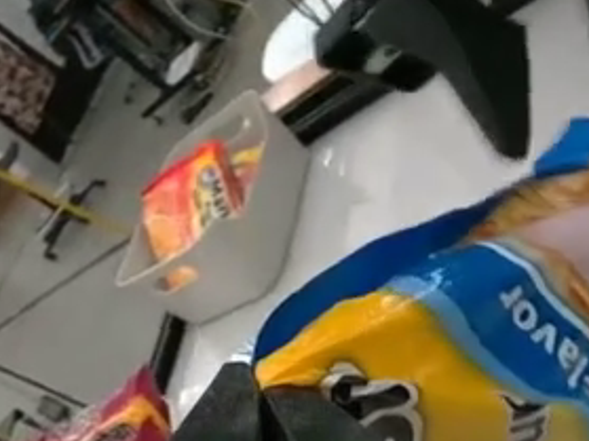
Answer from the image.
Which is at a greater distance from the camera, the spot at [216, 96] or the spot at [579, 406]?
the spot at [216, 96]
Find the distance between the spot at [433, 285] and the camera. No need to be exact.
approximately 0.1 m
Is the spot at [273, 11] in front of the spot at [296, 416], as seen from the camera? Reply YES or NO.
NO
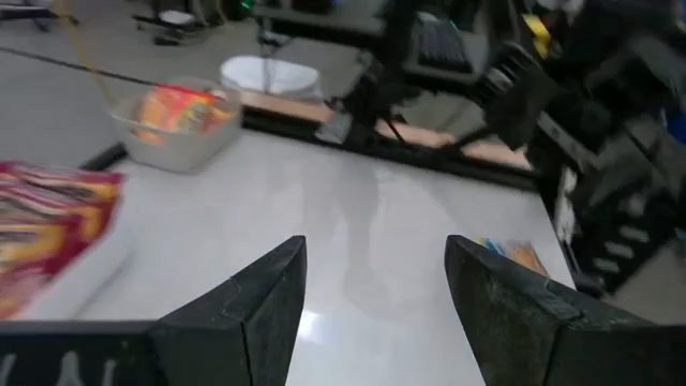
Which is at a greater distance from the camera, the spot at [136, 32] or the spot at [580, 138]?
the spot at [136, 32]
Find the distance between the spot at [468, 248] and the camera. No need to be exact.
approximately 0.1 m
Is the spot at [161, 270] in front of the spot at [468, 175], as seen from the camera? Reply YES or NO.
YES
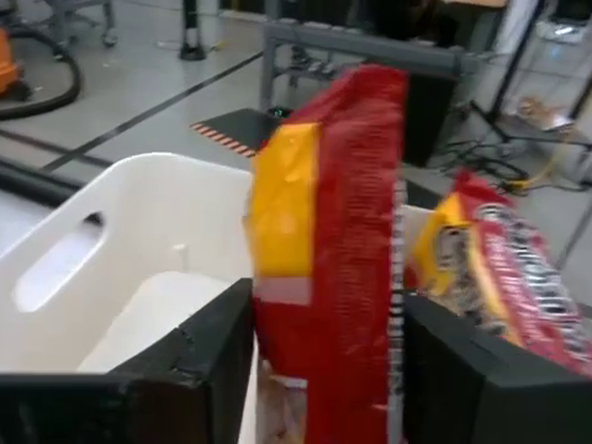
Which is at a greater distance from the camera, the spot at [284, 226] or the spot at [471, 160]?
the spot at [471, 160]
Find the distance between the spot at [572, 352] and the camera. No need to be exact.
approximately 0.1 m
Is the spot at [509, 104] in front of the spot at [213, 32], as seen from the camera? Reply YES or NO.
YES
